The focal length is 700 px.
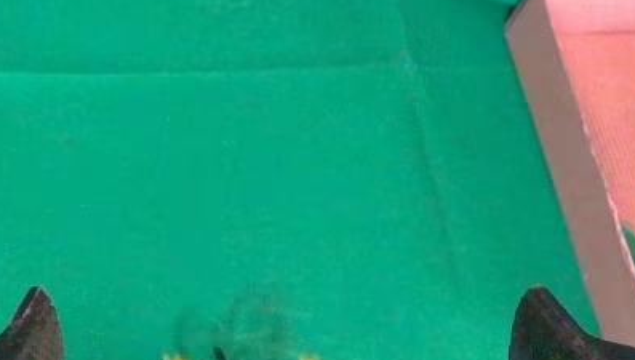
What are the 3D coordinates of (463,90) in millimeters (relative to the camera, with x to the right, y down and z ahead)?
(90, -55, 464)

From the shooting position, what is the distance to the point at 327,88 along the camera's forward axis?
43.5 centimetres

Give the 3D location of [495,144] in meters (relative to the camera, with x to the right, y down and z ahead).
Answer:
(0.108, -0.020, 0.452)

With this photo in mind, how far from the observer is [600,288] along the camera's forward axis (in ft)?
1.347

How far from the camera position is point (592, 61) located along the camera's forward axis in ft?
1.661

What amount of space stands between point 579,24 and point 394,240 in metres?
0.220

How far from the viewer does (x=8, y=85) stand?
0.377 meters

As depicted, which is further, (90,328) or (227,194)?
(227,194)

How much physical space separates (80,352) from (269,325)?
97mm

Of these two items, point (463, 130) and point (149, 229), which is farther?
point (463, 130)

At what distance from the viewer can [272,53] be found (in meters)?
0.436

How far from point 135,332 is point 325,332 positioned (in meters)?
0.099

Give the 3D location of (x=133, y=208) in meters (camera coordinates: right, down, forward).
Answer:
(-0.099, 0.015, 0.366)

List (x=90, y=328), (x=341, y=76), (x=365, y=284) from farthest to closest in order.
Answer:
(x=341, y=76) → (x=365, y=284) → (x=90, y=328)

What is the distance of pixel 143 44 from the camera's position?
41.3 centimetres

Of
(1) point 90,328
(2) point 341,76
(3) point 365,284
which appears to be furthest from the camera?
(2) point 341,76

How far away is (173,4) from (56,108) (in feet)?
0.330

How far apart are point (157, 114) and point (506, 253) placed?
21.7 centimetres

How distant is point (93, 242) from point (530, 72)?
0.965 ft

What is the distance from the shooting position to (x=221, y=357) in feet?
1.093

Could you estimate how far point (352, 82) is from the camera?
1.452 feet

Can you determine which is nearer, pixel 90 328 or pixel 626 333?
pixel 90 328

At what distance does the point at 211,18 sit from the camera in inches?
17.12
